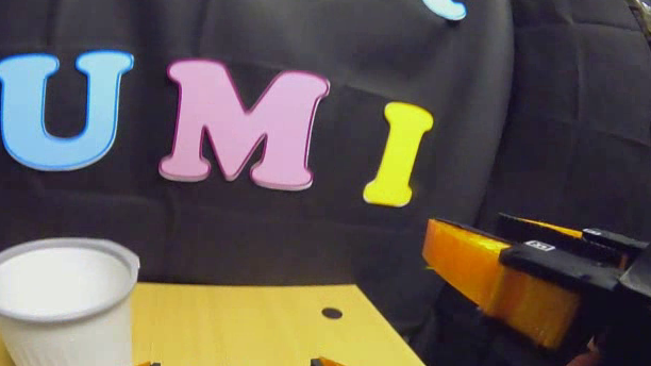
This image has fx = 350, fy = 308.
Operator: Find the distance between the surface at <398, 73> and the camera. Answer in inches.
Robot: 26.7 inches or so.
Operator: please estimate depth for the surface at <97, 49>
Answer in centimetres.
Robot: Around 43.1 centimetres.
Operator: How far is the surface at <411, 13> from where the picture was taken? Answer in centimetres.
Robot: I'd say 66.0 centimetres.
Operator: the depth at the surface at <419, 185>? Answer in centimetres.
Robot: About 77.2 centimetres.
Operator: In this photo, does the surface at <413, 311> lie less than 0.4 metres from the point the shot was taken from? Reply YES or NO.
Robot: NO
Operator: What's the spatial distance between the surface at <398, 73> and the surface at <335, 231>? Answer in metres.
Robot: I get 0.403 metres.
